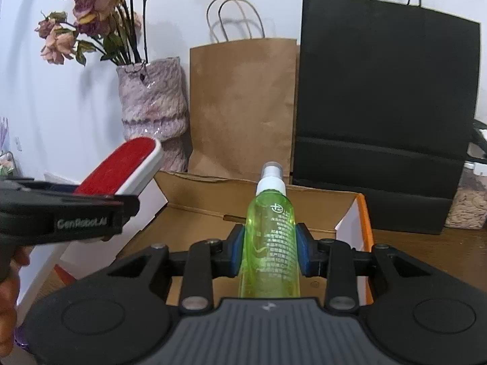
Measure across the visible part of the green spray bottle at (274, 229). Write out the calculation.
Real size ≈ 2.7 cm
Endpoints: (245, 229), (296, 229)
Size in pixels = 296 − 245 = 51 px
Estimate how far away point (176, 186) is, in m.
0.375
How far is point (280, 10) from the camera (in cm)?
36.4
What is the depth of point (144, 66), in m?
0.344
